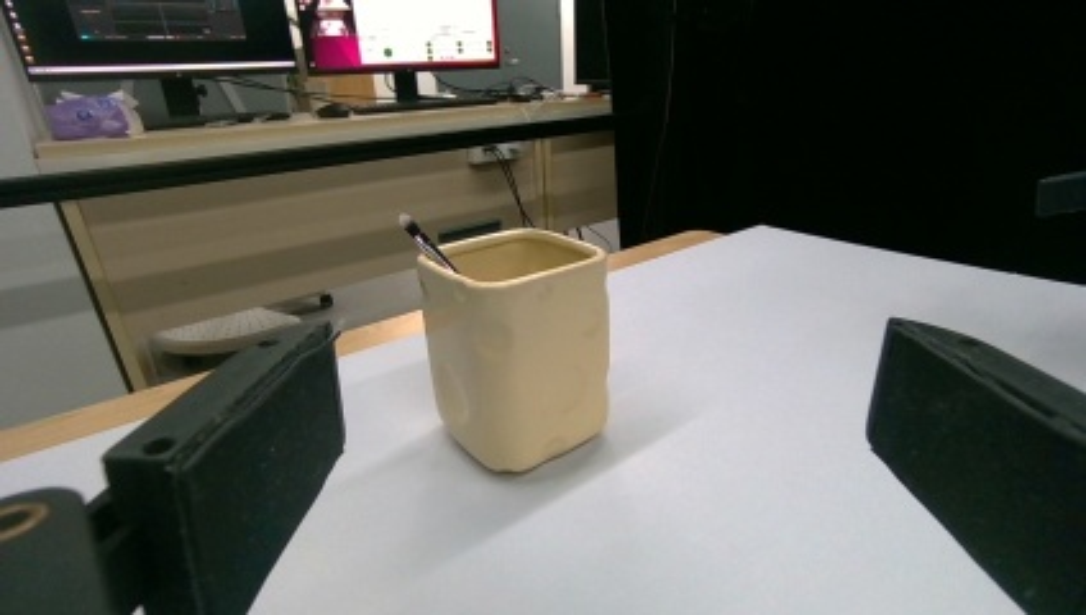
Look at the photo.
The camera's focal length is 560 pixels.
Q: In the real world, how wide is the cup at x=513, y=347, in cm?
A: Just about 9.5 cm.
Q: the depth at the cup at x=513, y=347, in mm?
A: Roughly 261 mm.
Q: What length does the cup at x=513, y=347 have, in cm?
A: I'd guess 13.6 cm.
